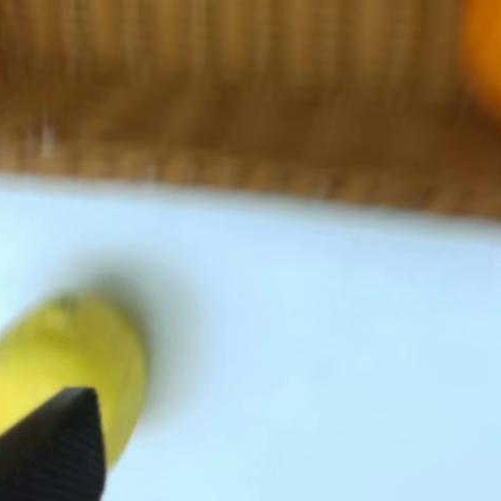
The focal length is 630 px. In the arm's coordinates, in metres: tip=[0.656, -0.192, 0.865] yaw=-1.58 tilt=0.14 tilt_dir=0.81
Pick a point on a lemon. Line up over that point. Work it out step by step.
Lemon: at (58, 370)
Going straight down, the gripper lands at: (347, 219)
Gap right in the image ~ -0.113 m
Gap up in the image ~ -0.053 m
Image right, in the arm's axes = (cos(yaw), sin(yaw)) = (cos(-1.58), sin(-1.58)) = (-0.009, -1.000)
Image up, in the arm's axes = (-sin(yaw), cos(yaw)) = (1.000, -0.009)
Move = gap right * image right + gap up * image up = -0.113 * (-0.009, -1.000) + (-0.053) * (1.000, -0.009) = (-0.052, 0.113) m
Goal = tip + move = (0.656, -0.192) + (-0.052, 0.113) = (0.604, -0.079) m
Length of the move = sqrt((-0.052)**2 + 0.113**2) = 0.124 m
Lined up before the move (within 0.02 m)? 0.124 >= 0.02, so no
